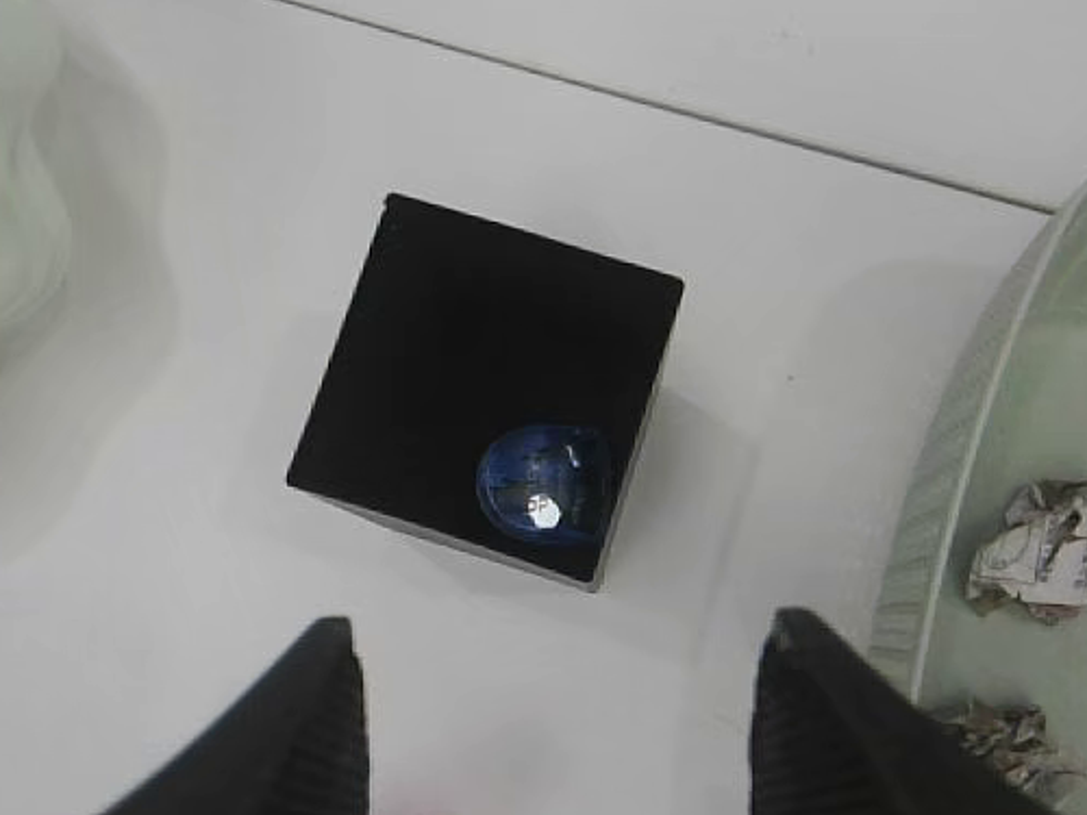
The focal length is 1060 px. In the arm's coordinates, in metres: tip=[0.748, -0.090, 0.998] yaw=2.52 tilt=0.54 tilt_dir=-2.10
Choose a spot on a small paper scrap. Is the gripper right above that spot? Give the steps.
Small paper scrap: pixel (1072, 537)
Going straight down, the gripper lands at: (571, 590)
Error right in the picture ≈ 0.138 m
Error up in the picture ≈ 0.009 m
Picture right, in the arm's axes = (cos(yaw), sin(yaw)) = (cos(2.52), sin(2.52)) = (-0.813, 0.582)
Picture up, in the arm's axes = (-sin(yaw), cos(yaw)) = (-0.582, -0.813)
Move = error right × picture right + error up × picture up = 0.138 × (-0.813, 0.582) + 0.009 × (-0.582, -0.813) = (-0.117, 0.073) m
New position = tip + move = (0.748, -0.090) + (-0.117, 0.073) = (0.631, -0.017) m
Length of the move = √((-0.117)² + 0.073²) = 0.138 m
Lined up (within 0.02 m)? 0.138 ≥ 0.02, so no
